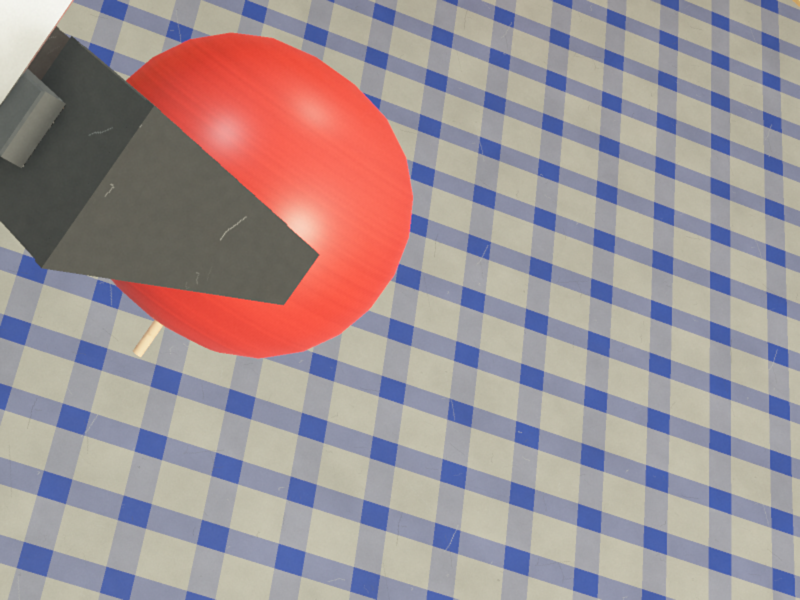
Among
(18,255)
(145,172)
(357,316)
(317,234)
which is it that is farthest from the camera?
(18,255)

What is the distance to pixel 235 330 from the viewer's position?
16.51 inches

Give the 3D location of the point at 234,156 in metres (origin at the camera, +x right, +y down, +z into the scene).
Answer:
(-0.036, -0.031, 0.403)

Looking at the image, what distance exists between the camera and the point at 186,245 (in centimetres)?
36.0

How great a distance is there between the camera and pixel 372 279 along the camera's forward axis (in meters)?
0.427

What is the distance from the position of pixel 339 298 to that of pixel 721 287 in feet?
4.269

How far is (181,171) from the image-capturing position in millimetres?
344

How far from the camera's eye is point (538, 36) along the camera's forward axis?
5.860 ft

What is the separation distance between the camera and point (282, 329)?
1.381 feet

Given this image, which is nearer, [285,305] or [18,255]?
[285,305]

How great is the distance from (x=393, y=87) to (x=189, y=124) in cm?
127.1

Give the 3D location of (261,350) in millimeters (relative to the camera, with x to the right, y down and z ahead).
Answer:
(-32, 12, 429)

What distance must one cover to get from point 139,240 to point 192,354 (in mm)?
1074

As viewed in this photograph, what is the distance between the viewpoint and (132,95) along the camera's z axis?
33.1cm

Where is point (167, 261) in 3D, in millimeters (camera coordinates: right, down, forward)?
(-45, -7, 358)

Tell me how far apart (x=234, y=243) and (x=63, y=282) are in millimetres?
1056

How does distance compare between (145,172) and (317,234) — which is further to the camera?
(317,234)

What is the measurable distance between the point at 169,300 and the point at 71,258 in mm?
84

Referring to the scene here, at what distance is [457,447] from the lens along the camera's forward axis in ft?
4.798

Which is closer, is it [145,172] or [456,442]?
[145,172]

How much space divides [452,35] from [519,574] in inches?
22.17

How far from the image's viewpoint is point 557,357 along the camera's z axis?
5.112 feet

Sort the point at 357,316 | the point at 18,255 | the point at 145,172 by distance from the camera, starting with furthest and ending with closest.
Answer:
the point at 18,255
the point at 357,316
the point at 145,172
